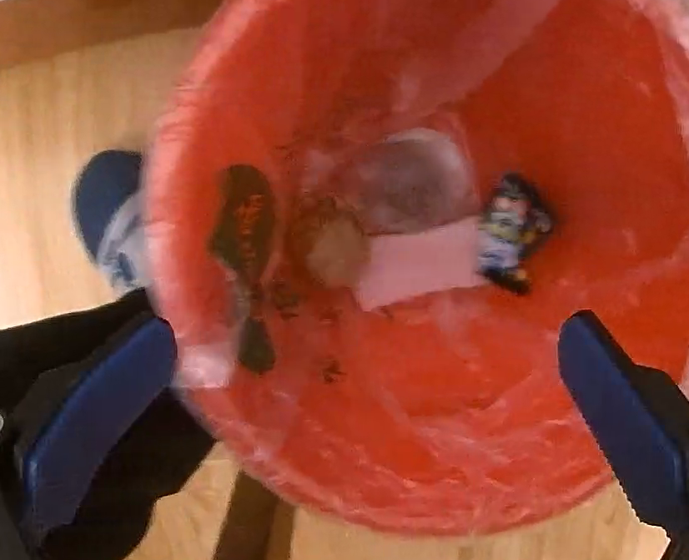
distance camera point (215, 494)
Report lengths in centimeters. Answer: 55.6 cm.
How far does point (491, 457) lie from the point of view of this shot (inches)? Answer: 10.2 in.
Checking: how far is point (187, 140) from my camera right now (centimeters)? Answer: 19.8 cm.
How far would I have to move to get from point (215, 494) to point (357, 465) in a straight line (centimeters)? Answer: 37.3 cm.
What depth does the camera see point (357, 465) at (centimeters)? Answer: 25.6 cm.
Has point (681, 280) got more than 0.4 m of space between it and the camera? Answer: No.
